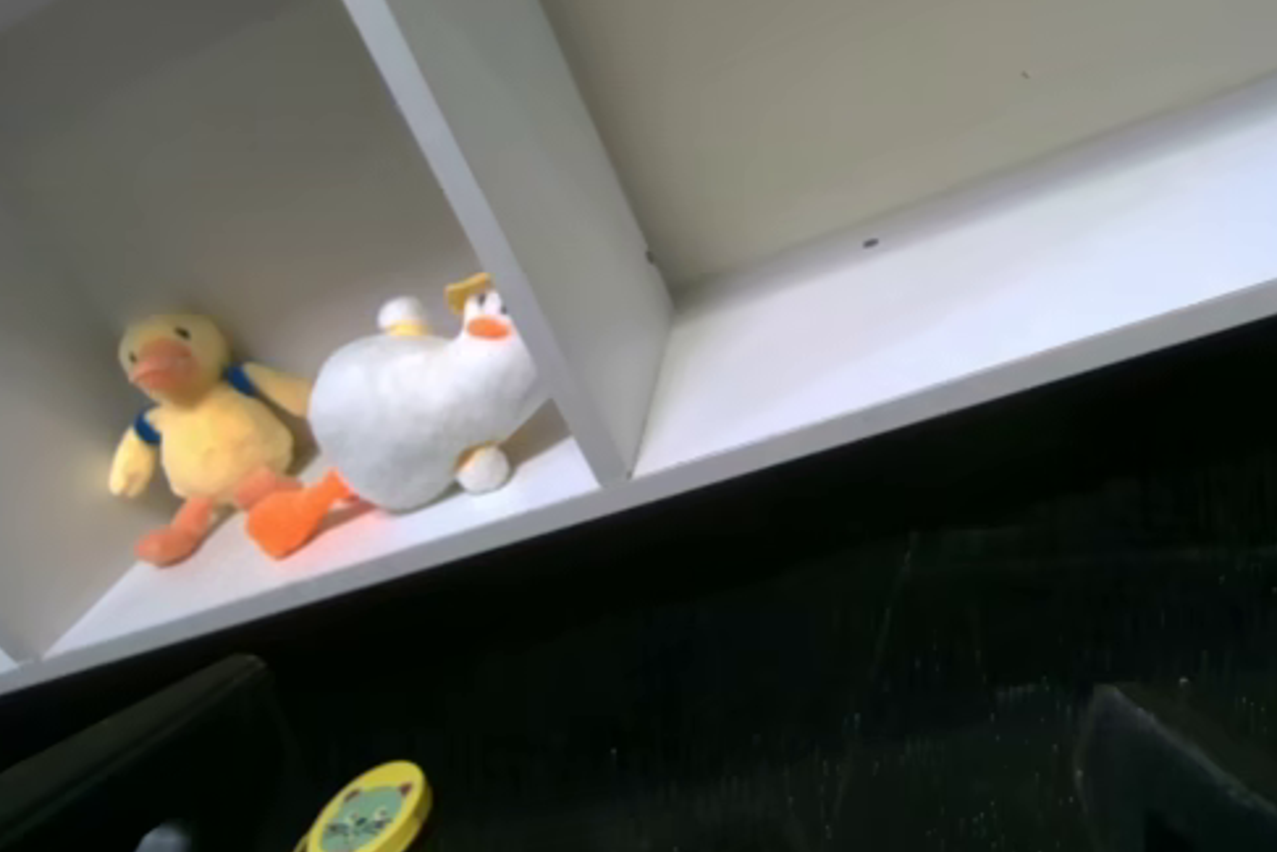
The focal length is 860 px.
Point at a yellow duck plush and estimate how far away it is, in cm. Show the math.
Position in the image: (208, 431)
Endpoints: (203, 539), (217, 327)
Size in the image = sqrt((217 - 203)^2 + (539 - 327)^2) = 212 px
True size ≈ 11.6 cm
Distance = focal length * true size / size in the image = 860 * 11.6 / 212 = 47.1 cm
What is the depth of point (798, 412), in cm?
32.1
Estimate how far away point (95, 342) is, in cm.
48.2
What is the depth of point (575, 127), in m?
0.42
